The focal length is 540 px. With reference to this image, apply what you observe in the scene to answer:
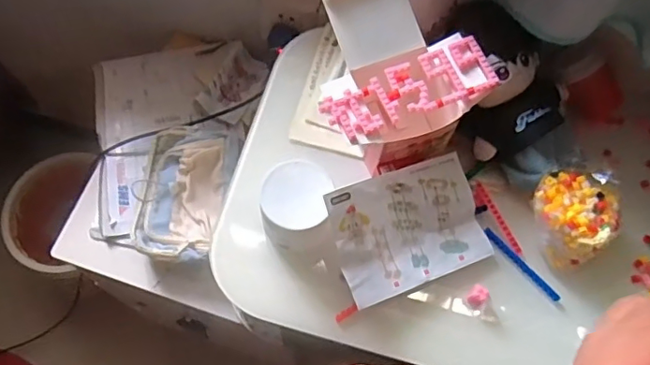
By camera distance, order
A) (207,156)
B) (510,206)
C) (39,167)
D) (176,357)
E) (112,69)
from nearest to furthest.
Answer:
(510,206) < (207,156) < (112,69) < (39,167) < (176,357)

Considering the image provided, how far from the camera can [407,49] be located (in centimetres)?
58.6

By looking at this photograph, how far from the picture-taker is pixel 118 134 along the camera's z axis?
2.697ft

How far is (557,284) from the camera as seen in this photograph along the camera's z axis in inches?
22.95

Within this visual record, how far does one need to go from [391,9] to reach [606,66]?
0.25 metres

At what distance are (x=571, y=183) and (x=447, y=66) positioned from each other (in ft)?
0.59

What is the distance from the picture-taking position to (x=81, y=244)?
75.0cm

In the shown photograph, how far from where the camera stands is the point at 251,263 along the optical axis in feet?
1.93

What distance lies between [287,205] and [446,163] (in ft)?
0.59

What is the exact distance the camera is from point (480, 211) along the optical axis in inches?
23.81

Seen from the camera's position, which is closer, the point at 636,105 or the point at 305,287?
the point at 305,287

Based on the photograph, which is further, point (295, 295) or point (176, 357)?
point (176, 357)

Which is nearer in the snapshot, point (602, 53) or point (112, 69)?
point (602, 53)

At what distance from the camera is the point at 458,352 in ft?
1.79

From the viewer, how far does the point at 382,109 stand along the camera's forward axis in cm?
55.5

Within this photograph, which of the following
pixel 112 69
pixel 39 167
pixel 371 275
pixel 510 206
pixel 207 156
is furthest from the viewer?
pixel 39 167

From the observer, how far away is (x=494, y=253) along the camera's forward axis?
1.929 ft

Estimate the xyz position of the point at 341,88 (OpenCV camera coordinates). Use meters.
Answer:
(0.016, -0.097, 0.563)

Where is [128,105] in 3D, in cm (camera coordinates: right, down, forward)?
(-31.5, -12.3, 84.9)

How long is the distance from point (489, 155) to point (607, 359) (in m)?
0.49

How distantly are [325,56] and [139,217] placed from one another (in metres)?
0.34

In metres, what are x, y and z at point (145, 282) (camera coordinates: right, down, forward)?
(-0.252, 0.140, 0.735)

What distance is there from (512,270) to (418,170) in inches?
5.88
